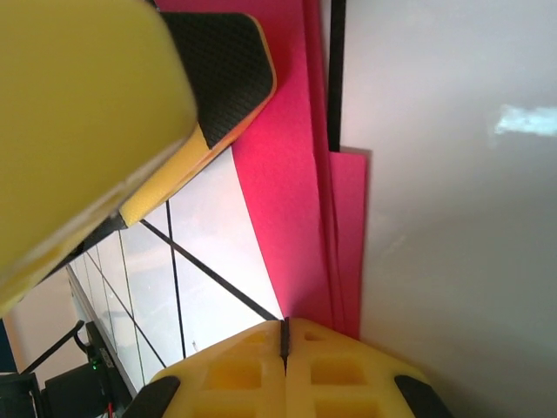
The estimated depth of point (130, 377) from the camera is 0.34 m.
The nearer to the camera, of point (357, 236) and point (27, 398), is point (357, 236).
The range from the camera to point (141, 331) is 0.26 m.
The estimated depth of point (193, 311) from the camera is 0.16 m.
From the viewpoint of this photo, point (196, 21) is 0.07 m away.
Point (265, 154) lies at roughly 0.09 m from the camera.
